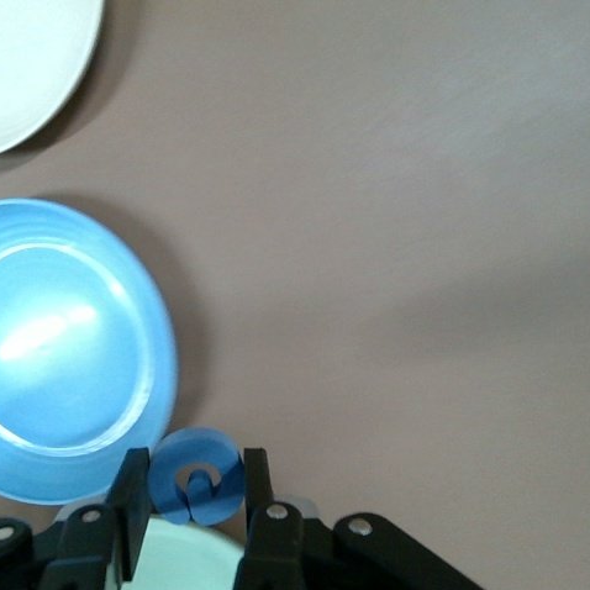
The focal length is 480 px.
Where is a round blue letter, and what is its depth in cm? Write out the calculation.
Location: (194, 477)
Edge pixels: (196, 427), (196, 522)
Apparent size = 522 - 427 = 95 px
Real size ≈ 2.9 cm
Distance from the camera = focal length × real size / apparent size = 480 × 2.9 / 95 = 14.7 cm
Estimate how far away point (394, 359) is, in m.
0.279
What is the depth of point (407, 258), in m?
0.270
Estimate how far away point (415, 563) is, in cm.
9.6
